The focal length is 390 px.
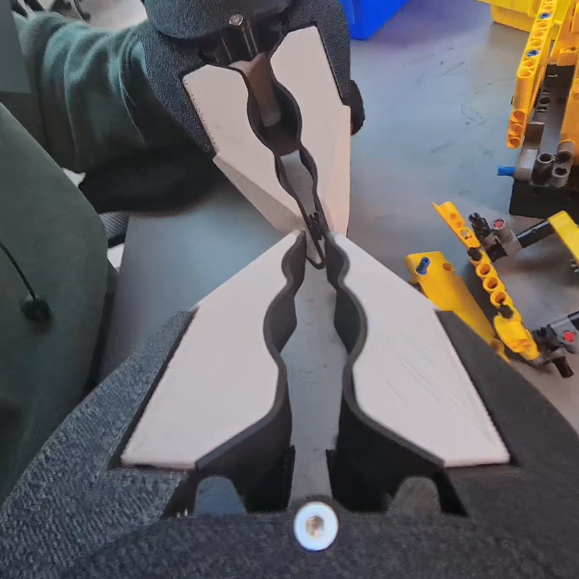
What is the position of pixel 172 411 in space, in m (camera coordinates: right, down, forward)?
(-0.021, 0.022, 0.074)

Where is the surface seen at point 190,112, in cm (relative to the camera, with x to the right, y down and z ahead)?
(-4.3, -7.8, 17.1)

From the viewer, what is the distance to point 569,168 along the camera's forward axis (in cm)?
17.5

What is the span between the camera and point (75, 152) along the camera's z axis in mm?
359

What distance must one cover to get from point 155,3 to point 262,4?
0.05 m

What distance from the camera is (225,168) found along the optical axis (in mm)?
168

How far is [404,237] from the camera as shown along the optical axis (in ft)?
0.76

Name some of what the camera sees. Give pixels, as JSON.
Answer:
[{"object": "black pin", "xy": [316, 230]}]

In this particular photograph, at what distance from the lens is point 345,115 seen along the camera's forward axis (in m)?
0.16

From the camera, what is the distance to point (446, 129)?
26.3 centimetres

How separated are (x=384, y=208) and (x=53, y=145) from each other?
30.2 centimetres

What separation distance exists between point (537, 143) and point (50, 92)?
0.37m

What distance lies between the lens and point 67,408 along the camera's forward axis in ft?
0.73

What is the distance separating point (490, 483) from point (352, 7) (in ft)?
1.23

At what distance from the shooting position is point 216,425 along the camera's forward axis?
71 mm

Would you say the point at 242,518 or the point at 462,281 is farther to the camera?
the point at 462,281
